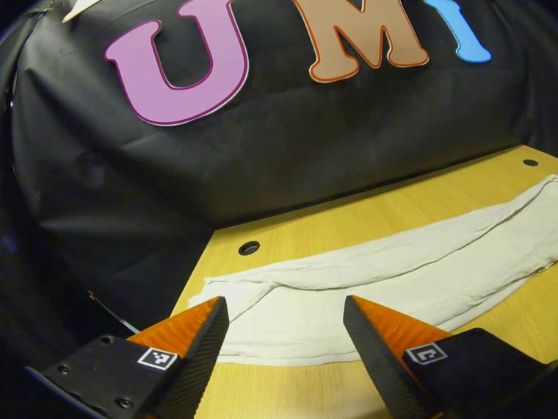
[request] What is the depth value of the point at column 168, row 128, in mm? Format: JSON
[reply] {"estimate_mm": 411}
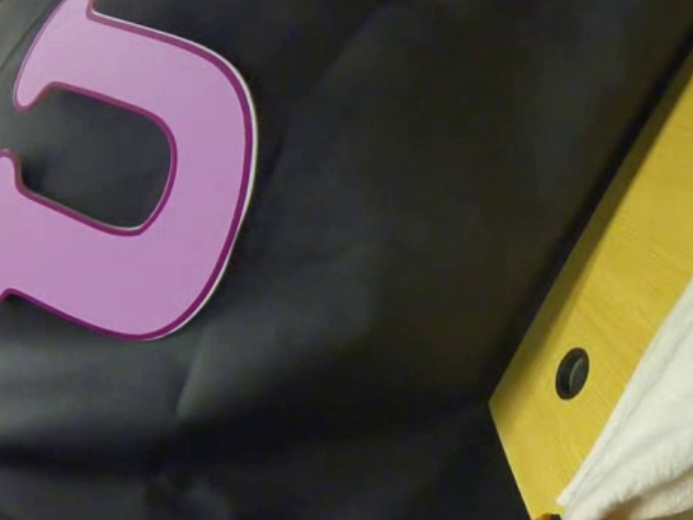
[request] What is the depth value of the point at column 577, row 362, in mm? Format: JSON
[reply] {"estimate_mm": 418}
